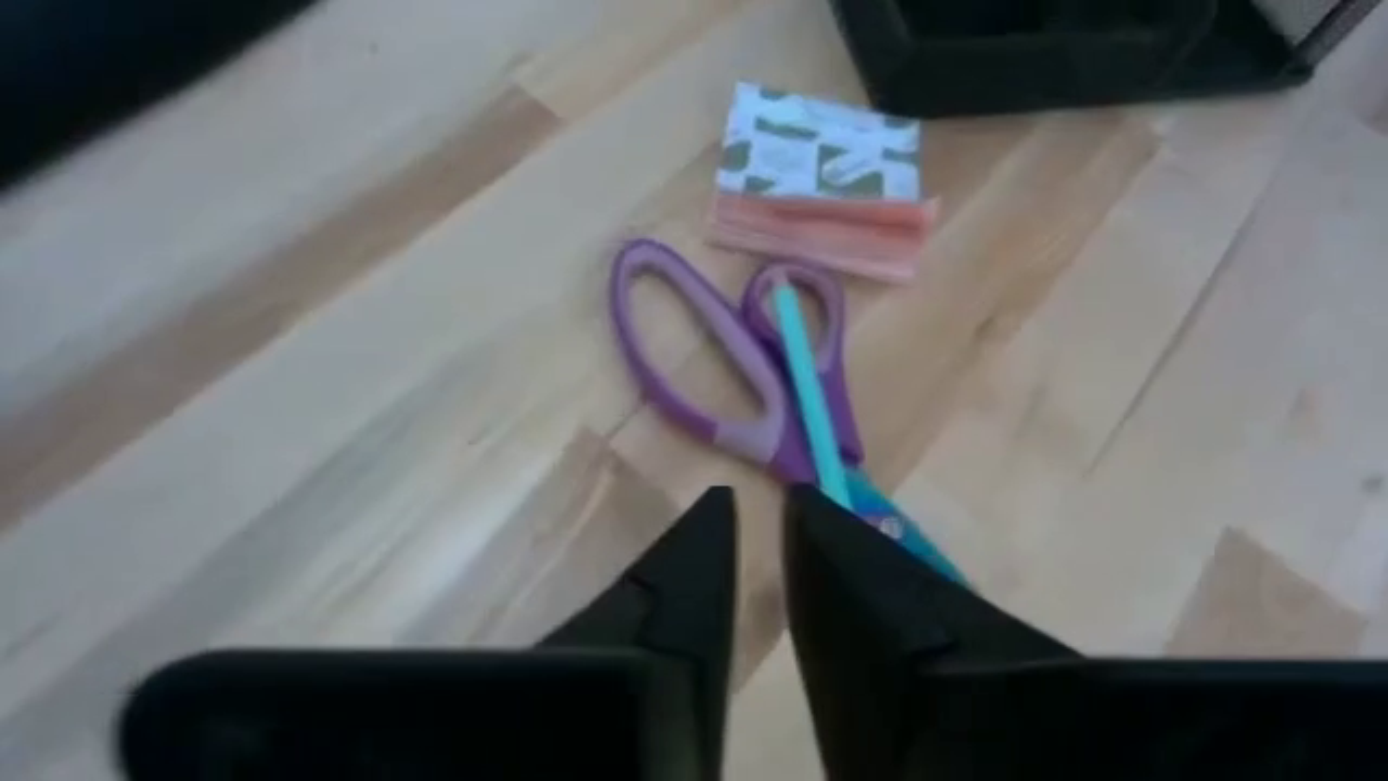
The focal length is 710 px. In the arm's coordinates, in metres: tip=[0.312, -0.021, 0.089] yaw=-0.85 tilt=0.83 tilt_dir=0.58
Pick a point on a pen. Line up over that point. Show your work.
Pen: at (820, 413)
Going straight down, the gripper lands at: (685, 621)
Offset right in the picture: about 0.039 m
Offset up in the picture: about 0.060 m
Picture right, in the arm's axes = (cos(yaw), sin(yaw)) = (cos(-0.85), sin(-0.85)) = (0.660, -0.751)
Picture up, in the arm's axes = (-sin(yaw), cos(yaw)) = (0.751, 0.660)
Move = offset right * picture right + offset up * picture up = 0.039 * (0.660, -0.751) + 0.060 * (0.751, 0.660) = (0.071, 0.010) m
New position = tip + move = (0.312, -0.021) + (0.071, 0.010) = (0.383, -0.011) m
Length of the move = sqrt(0.071^2 + 0.010^2) = 0.072 m
Already lined up (within 0.02 m)? 0.072 >= 0.02, so no
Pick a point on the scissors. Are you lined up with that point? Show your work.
Scissors: at (716, 380)
Going straight down, the gripper lands at: (685, 621)
Offset right in the picture: about 0.009 m
Offset up in the picture: about 0.074 m
Picture right, in the arm's axes = (cos(yaw), sin(yaw)) = (cos(-0.85), sin(-0.85)) = (0.660, -0.751)
Picture up, in the arm's axes = (-sin(yaw), cos(yaw)) = (0.751, 0.660)
Move = offset right * picture right + offset up * picture up = 0.009 * (0.660, -0.751) + 0.074 * (0.751, 0.660) = (0.062, 0.042) m
New position = tip + move = (0.312, -0.021) + (0.062, 0.042) = (0.374, 0.021) m
Length of the move = sqrt(0.062^2 + 0.042^2) = 0.075 m
Lined up (within 0.02 m)? 0.075 >= 0.02, so no
